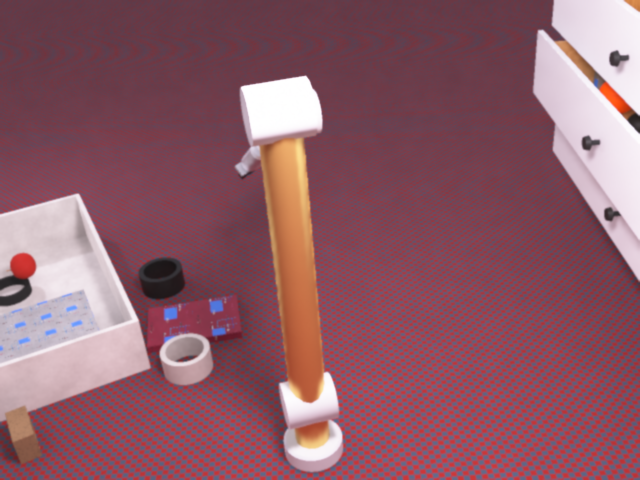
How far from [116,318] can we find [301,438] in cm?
60.1

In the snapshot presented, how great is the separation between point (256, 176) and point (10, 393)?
0.99 metres

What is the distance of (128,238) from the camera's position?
196.2cm

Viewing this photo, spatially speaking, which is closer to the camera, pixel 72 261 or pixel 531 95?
pixel 72 261

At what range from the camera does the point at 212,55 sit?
10.338 ft

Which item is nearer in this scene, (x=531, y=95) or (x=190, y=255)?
(x=190, y=255)

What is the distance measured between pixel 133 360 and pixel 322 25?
2.26 m

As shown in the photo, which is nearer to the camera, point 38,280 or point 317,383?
point 317,383

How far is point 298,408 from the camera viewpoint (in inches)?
47.75

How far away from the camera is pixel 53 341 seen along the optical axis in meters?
1.52

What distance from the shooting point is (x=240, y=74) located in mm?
2934

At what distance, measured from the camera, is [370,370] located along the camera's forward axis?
1475mm

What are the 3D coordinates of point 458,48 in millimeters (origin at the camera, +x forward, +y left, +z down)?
(2997, -542, -749)

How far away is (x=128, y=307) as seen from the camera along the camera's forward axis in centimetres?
150.5

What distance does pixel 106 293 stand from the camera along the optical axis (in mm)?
1756

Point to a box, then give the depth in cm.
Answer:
(23, 434), 132.3 cm

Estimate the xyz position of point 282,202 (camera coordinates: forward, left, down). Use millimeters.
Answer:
(1006, 49, -49)

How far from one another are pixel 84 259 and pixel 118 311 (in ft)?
0.85
